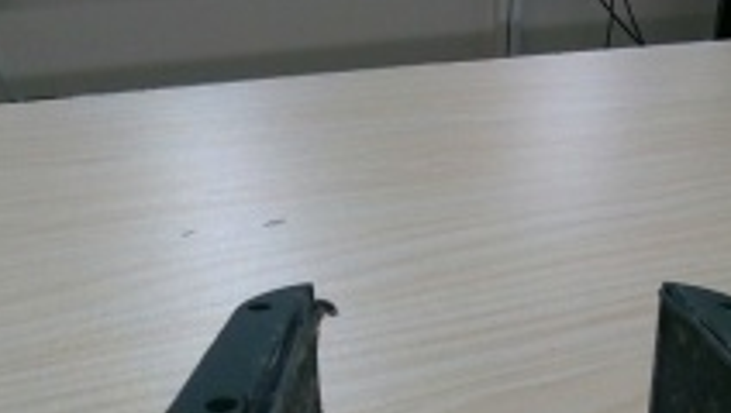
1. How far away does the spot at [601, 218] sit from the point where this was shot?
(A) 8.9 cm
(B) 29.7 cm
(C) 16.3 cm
B
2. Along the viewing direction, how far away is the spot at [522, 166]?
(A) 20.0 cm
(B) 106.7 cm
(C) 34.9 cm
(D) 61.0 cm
C
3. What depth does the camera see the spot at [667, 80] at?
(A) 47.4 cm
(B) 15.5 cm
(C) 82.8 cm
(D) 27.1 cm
A
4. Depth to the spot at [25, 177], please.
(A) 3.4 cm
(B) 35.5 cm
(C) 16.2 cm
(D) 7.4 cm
B
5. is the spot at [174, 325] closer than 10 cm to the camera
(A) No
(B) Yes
A
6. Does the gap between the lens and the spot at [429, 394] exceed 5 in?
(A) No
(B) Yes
B
